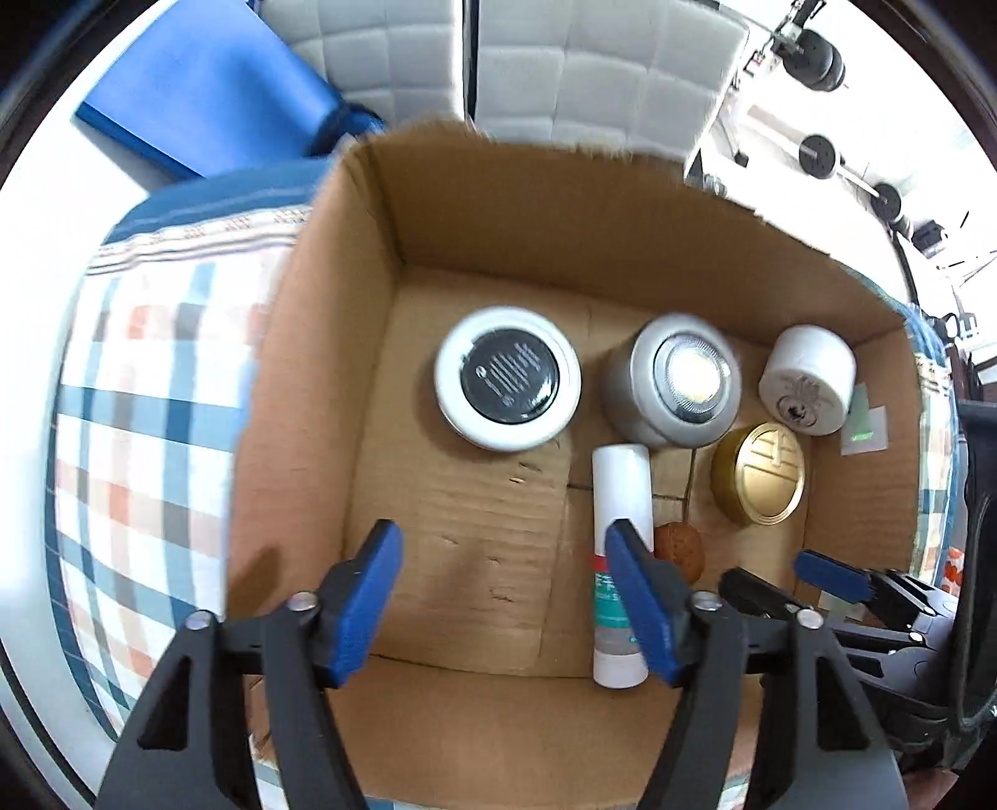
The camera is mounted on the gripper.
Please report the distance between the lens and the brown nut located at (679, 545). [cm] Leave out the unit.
17.9
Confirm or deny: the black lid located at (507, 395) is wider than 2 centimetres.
Yes
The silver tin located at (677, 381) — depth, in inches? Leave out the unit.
6.3
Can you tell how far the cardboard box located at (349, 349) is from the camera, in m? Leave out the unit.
0.158
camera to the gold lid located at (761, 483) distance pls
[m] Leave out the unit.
0.180
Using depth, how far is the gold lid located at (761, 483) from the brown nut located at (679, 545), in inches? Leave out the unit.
2.4
